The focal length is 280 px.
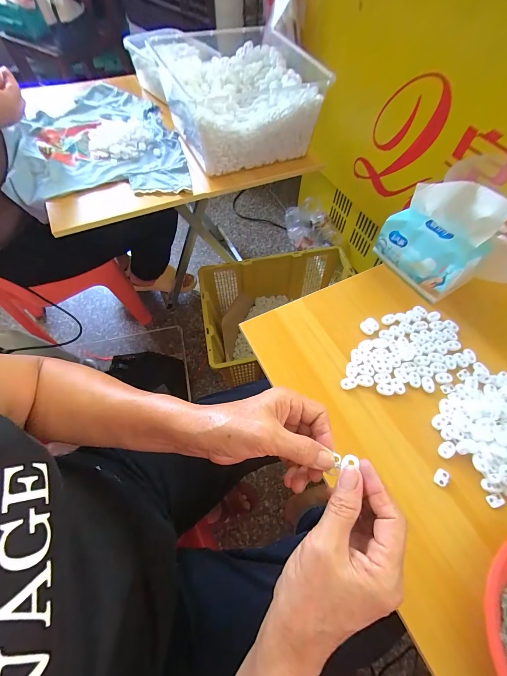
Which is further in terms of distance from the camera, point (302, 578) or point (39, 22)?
point (39, 22)

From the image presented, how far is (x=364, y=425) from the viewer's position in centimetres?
36.3

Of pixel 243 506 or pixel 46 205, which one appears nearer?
pixel 46 205

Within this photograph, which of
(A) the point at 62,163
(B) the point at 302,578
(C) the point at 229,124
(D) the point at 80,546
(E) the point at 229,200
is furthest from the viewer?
(E) the point at 229,200

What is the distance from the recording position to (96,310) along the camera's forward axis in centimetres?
107.9

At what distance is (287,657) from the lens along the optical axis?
168mm

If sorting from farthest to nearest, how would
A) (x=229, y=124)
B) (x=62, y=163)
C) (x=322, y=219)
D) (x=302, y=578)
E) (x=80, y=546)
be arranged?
(x=322, y=219), (x=62, y=163), (x=229, y=124), (x=80, y=546), (x=302, y=578)

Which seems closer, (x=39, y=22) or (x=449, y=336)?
(x=449, y=336)

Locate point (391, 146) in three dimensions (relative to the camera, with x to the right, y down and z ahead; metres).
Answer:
(0.350, -0.483, 0.701)

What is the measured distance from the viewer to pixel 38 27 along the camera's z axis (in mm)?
1242

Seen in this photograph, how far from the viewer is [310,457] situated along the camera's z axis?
226 mm

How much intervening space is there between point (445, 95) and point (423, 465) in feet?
2.366

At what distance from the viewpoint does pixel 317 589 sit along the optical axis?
175 mm

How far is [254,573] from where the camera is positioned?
0.354 m

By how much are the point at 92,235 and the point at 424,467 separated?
83.2 centimetres

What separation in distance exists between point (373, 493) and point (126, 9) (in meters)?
1.998

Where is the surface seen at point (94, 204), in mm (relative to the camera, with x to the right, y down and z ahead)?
(-320, -267, 577)

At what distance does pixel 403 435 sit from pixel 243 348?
64.9cm

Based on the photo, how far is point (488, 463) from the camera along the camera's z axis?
0.314 meters

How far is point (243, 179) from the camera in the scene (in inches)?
23.69

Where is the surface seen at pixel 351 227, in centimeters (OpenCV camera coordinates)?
(37.3, -41.7, 104.8)

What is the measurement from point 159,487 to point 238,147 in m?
0.637

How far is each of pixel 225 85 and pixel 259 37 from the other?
0.537 ft
